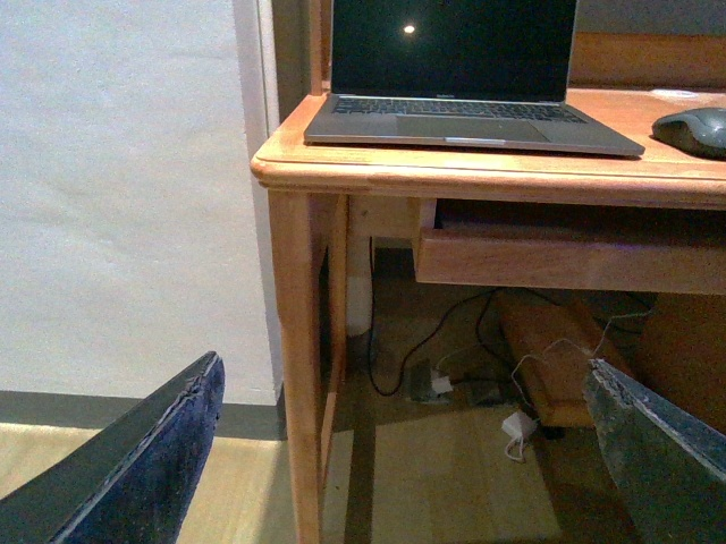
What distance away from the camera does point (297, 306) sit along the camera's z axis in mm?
453

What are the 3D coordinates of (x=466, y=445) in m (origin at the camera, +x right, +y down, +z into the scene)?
(0.234, 0.375, 1.010)

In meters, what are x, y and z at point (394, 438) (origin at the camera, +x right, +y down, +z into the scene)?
(0.072, 0.361, 1.021)

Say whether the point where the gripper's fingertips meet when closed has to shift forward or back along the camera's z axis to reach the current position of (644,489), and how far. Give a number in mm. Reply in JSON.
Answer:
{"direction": "back", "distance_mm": 19}

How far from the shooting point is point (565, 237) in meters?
0.390

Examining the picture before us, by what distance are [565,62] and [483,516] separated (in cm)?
79.2

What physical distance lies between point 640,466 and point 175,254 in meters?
0.757

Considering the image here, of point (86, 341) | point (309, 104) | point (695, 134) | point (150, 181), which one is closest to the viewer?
point (695, 134)

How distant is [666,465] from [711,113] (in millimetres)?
462

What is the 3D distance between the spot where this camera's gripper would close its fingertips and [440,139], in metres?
0.328

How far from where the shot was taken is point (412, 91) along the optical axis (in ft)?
1.835

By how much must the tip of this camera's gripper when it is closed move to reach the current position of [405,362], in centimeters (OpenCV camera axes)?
(10.8, 20.6, 112.8)

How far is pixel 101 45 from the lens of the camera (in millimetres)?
584

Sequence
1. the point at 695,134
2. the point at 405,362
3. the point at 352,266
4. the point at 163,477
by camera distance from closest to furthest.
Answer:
the point at 163,477 < the point at 695,134 < the point at 352,266 < the point at 405,362

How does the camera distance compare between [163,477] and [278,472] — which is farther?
[278,472]

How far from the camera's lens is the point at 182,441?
0.082 metres

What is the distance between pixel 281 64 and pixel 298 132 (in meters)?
0.345

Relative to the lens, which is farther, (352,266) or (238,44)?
(352,266)

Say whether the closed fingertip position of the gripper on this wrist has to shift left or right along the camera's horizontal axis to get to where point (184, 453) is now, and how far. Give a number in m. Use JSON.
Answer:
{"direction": "left", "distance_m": 0.042}

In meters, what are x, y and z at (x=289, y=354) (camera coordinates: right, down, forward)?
(-0.078, 0.082, 0.487)

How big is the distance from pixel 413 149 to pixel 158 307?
601 millimetres

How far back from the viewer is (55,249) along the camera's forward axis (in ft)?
2.446

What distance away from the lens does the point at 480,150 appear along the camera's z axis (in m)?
0.398

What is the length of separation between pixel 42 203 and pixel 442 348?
3.224 ft

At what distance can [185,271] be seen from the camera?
0.761 m

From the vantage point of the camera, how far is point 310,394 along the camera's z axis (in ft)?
1.721

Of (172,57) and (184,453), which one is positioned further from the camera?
(172,57)
